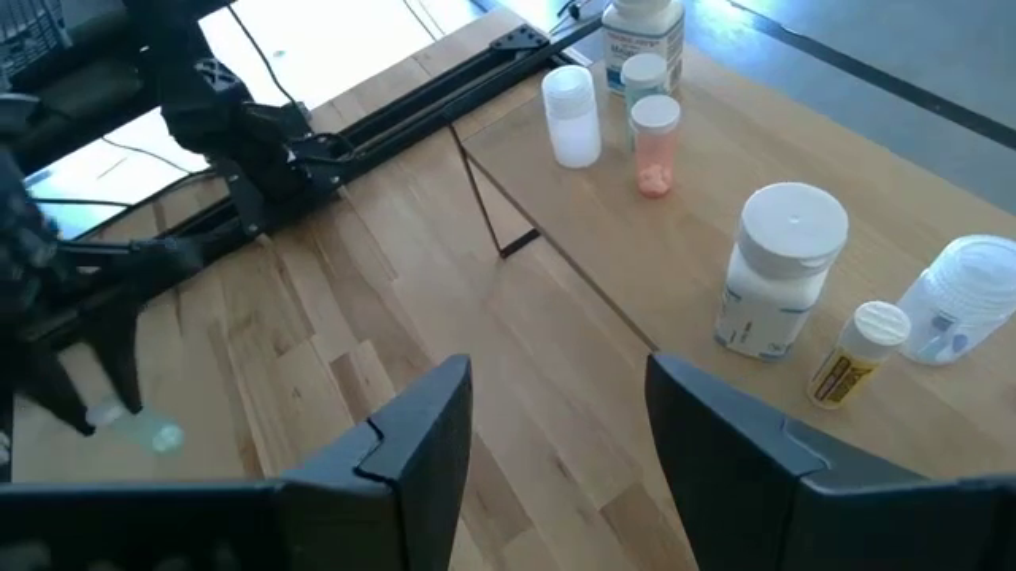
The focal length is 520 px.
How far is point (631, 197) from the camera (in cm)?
34.0
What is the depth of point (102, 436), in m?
0.50
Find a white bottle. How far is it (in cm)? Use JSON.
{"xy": [643, 22], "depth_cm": 33.4}
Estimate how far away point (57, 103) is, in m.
0.76
